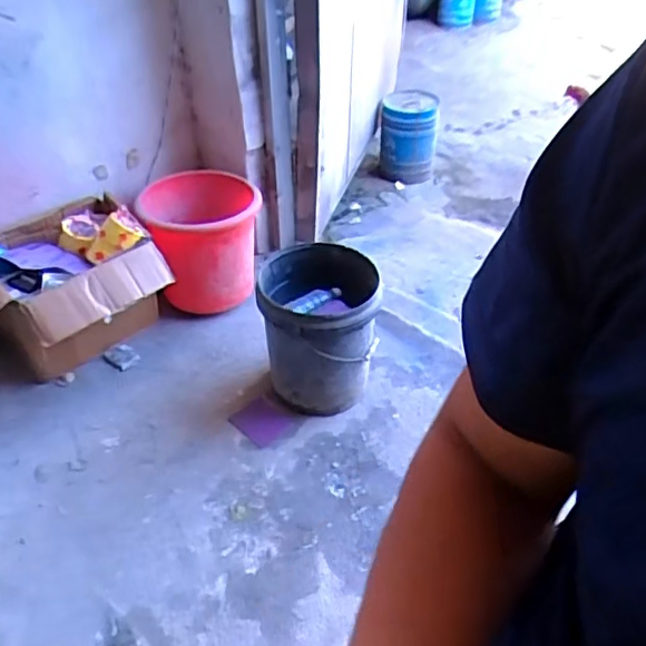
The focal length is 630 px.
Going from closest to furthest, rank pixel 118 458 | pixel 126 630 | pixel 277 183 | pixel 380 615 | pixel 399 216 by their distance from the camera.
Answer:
pixel 380 615
pixel 126 630
pixel 118 458
pixel 277 183
pixel 399 216

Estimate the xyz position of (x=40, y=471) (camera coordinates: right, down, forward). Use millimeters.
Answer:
(-706, 372, 1575)

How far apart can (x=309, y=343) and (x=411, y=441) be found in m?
0.420

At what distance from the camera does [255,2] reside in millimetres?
1882

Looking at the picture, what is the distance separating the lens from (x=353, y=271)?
66.21 inches

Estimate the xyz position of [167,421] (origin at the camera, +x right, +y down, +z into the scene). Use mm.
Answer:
(-419, 266, 1701)

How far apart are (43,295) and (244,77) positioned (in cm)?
83.0

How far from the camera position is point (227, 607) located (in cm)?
134.3

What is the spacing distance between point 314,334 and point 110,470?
63.0 centimetres

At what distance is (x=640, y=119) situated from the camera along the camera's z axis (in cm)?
24.0

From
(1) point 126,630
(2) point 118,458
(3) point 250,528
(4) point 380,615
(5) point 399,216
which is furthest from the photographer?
(5) point 399,216

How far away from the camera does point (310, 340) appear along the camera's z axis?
152.2 cm

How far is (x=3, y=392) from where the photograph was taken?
1.745 meters

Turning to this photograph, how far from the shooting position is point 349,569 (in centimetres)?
140.6

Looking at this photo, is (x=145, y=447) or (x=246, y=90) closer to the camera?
(x=145, y=447)

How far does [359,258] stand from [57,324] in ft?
2.569

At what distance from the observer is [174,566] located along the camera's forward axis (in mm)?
1402

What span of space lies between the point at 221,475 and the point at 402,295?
896 mm

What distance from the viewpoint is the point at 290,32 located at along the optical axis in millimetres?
2106

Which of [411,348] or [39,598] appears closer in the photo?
[39,598]

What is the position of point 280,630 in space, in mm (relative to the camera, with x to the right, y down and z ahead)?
(-89, 637, 1303)

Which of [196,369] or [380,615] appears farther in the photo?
[196,369]

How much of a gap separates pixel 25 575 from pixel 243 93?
1350 mm
